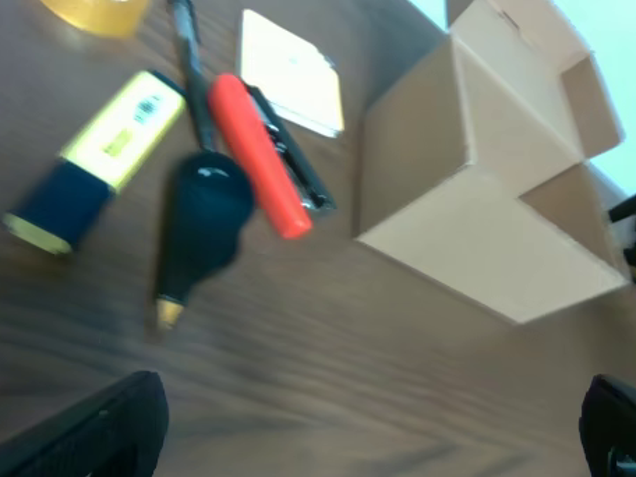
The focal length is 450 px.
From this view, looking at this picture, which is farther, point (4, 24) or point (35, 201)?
point (4, 24)

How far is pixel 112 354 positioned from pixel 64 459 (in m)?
0.13

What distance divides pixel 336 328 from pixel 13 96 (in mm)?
194

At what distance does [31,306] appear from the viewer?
184 mm

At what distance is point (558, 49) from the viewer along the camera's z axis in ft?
1.46

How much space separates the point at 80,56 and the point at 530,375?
39.4 centimetres

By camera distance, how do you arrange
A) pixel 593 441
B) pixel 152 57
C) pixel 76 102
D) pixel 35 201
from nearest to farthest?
pixel 593 441, pixel 35 201, pixel 76 102, pixel 152 57

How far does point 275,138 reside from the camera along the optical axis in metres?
0.28

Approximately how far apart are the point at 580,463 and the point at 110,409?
1.373 feet

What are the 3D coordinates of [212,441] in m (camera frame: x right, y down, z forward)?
(-0.045, 0.087, 0.201)

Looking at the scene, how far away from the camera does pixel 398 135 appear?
0.32m

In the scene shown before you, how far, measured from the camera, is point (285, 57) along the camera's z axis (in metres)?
0.33

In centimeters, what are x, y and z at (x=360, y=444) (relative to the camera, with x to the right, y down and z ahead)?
(2.3, 11.2, 24.4)

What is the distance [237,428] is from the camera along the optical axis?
8.25 inches

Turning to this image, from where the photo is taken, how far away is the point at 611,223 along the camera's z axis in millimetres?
365

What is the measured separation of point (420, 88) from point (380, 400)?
0.699 feet

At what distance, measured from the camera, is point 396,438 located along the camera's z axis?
0.26 m

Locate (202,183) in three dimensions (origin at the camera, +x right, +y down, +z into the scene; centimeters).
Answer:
(-5.7, -2.8, 23.7)

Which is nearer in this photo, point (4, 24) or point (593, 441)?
point (593, 441)

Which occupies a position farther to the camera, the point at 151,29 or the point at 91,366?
the point at 151,29

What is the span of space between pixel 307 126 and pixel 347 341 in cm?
15.5

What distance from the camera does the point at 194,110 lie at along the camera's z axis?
0.877 feet

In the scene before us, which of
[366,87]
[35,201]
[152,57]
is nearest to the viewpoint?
[35,201]
